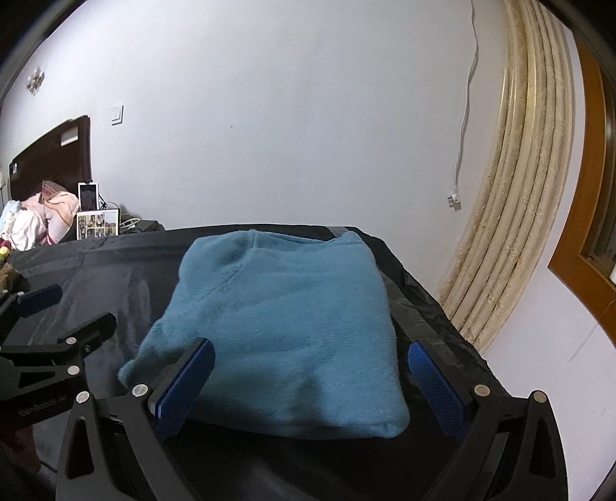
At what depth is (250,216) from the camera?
3.053 feet

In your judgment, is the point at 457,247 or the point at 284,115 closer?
the point at 284,115

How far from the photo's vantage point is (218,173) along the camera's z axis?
0.832m

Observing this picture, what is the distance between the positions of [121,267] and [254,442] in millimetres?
379

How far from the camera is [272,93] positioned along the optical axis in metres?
0.663

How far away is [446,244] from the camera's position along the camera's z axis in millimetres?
960

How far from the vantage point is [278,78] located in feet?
2.064

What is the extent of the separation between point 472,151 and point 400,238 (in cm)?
51.0

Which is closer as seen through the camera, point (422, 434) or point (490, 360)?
point (422, 434)

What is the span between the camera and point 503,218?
0.650 meters

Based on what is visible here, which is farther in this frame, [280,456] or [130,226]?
[130,226]

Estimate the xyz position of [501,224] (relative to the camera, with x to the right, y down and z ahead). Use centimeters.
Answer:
(70.8, -18.3, 66.6)

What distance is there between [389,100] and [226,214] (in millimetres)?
783

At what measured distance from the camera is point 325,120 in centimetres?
72.0

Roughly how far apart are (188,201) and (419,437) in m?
1.066

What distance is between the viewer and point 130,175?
801 millimetres

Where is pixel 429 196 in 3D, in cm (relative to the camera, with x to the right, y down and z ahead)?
(48.1, -31.3, 85.0)
